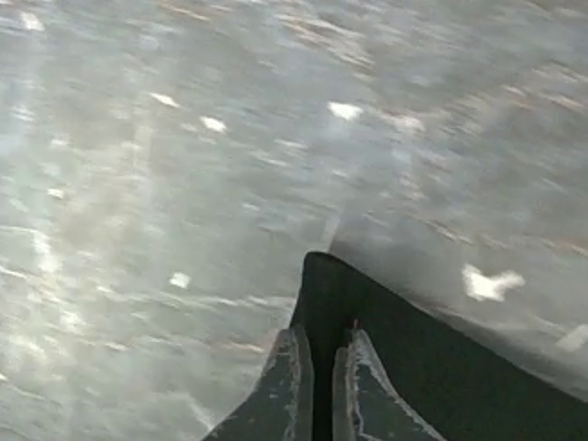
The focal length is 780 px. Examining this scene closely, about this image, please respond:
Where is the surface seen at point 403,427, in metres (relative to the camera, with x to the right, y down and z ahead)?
(0.013, 0.025, 0.093)

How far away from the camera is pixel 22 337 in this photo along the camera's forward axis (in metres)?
0.17

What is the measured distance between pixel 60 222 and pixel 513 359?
0.10 m

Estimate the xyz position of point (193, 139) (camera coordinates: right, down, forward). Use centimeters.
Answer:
(-2.0, -1.6, 15.9)

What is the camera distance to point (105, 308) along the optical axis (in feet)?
0.54

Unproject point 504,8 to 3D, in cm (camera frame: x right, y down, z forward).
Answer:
(4.1, -4.1, 15.2)

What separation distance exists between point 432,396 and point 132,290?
6.7 cm

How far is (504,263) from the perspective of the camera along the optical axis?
0.16 meters

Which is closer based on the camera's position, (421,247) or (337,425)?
(337,425)

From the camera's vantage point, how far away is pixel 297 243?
161mm

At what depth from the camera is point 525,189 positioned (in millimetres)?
157

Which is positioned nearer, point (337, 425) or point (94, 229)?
point (337, 425)

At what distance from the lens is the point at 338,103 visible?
156mm

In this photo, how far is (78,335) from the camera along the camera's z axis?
0.544ft

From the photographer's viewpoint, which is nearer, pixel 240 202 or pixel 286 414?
pixel 286 414

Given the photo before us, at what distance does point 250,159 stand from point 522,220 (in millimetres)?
57

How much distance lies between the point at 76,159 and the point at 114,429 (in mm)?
58

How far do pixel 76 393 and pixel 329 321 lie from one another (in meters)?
0.06

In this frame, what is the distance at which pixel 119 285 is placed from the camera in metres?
0.16

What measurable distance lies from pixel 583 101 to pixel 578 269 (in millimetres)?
34

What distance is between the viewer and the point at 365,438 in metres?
0.09
